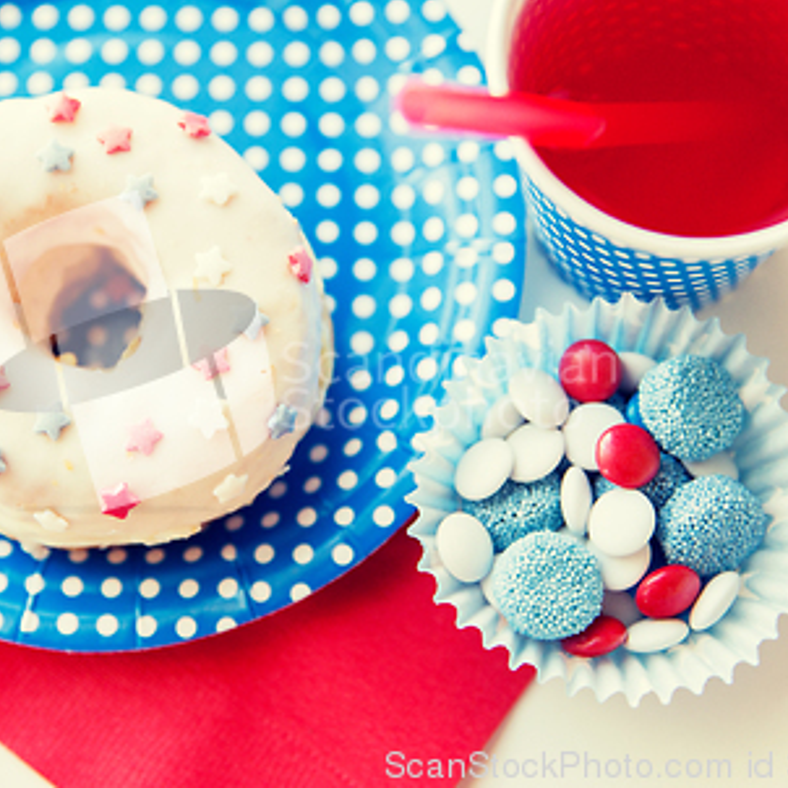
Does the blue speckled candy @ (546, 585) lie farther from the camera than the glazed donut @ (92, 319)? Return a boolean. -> false
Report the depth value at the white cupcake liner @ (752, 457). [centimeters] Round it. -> The camera is 25 centimeters from the white cupcake liner @ (752, 457).
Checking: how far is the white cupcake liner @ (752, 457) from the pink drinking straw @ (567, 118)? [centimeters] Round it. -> Best guess: 9 centimeters.
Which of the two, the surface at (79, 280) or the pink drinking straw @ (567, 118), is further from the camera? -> It's the surface at (79, 280).
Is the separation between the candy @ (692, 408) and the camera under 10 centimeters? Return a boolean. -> false
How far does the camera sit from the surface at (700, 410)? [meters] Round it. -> 0.24 meters from the camera.
